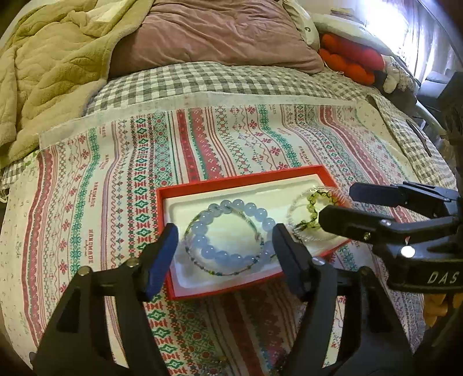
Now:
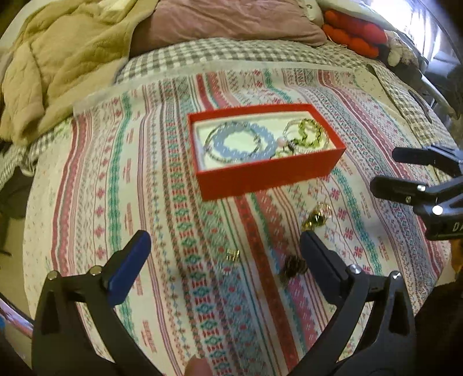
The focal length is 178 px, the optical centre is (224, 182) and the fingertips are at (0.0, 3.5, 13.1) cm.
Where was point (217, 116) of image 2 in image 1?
[199, 190]
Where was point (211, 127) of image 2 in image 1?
[190, 207]
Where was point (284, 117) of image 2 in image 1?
[288, 186]
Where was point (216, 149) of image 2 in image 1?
[197, 246]
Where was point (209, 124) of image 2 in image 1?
[188, 201]
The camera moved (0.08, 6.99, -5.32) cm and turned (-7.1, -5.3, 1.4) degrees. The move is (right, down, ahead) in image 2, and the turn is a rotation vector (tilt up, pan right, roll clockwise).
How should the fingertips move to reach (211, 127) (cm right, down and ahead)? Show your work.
Match in image 1: (190, 207)
Lens distortion: small
Corrected for the turn = (190, 207) rotated by (7.1, 5.3, -1.4) degrees = (207, 185)
Shift in y = 185 - 127 = 58 px
Pixels from centre = 185 - 182 = 3 px
Depth = (focal length · move down - pixels from centre · move ahead) / shift = (178 · 6.99 - 3 · (-5.32)) / 58 = (1244.22 - (-15.96)) / 58 = 1260.18 / 58 = 21.7 cm
Right of the camera ≈ -1.6 cm
Down from the camera ≈ -6.9 cm
From the fingertips = (right, down, depth) - fingertips = (-1.6, -6.9, 21.7) - (0.0, 3.5, 13.1) = (-1.6, -10.4, 8.6) cm
Would the fingertips close on that exact spot? no
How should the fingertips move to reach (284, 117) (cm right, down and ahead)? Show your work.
Match in image 1: (288, 186)
Lens distortion: too large to triangulate
Depth ≈ 22.3 cm
Right of the camera ≈ 8.3 cm
Down from the camera ≈ -8.9 cm
From the fingertips = (right, down, depth) - fingertips = (8.3, -8.9, 22.3) - (0.0, 3.5, 13.1) = (8.3, -12.4, 9.2) cm
Would the fingertips close on that exact spot? no
